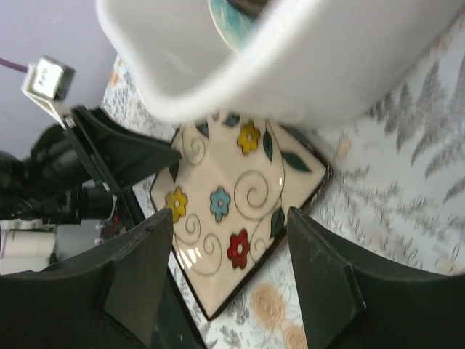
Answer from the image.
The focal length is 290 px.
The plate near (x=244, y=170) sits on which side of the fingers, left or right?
Right.
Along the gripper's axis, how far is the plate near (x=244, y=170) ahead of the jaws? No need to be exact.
5 inches.
